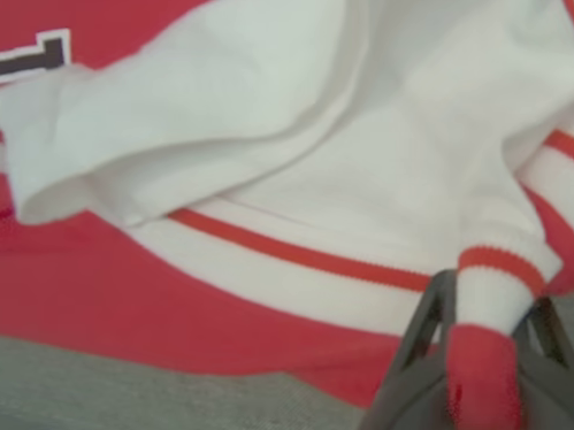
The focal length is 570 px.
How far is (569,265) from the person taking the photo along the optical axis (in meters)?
0.088

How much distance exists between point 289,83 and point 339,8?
1.7 cm

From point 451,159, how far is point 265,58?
0.042 metres

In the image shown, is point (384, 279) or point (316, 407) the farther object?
point (316, 407)

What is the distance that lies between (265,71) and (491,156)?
0.049 metres

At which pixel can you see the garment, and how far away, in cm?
[188,263], 13.8 cm

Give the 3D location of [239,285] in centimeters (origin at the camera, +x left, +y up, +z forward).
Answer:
(1.0, -1.5, 13.1)

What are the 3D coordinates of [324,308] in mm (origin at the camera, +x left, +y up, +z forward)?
(-8, -19, 121)

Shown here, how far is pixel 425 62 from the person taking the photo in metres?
0.103

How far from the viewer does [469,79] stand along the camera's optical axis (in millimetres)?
97

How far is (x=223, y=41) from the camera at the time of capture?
0.405ft

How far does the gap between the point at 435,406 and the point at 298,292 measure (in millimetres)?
56

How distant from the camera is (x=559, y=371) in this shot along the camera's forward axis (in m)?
0.070

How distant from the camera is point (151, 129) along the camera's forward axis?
0.407ft

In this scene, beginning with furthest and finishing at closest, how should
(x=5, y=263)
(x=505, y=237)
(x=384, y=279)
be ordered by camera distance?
(x=5, y=263) > (x=384, y=279) > (x=505, y=237)

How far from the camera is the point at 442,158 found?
10.2 cm

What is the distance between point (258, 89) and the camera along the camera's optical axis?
11.8 cm

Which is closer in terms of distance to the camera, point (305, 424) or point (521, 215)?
point (521, 215)
